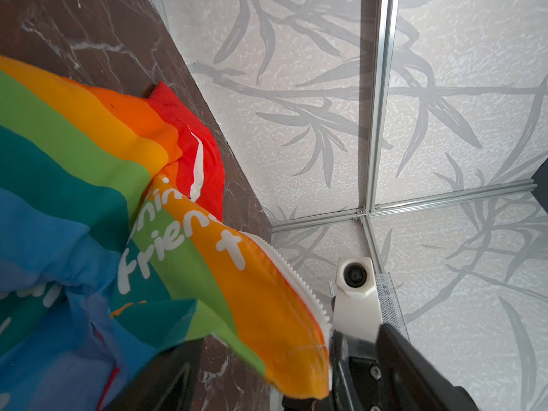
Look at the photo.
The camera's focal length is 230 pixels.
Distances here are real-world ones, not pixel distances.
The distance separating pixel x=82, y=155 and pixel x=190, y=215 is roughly 4.4 inches.
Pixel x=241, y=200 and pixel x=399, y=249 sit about 22.6 inches from each other.
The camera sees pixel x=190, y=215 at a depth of 6.4 inches.
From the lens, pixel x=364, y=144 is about 25.7 inches away.
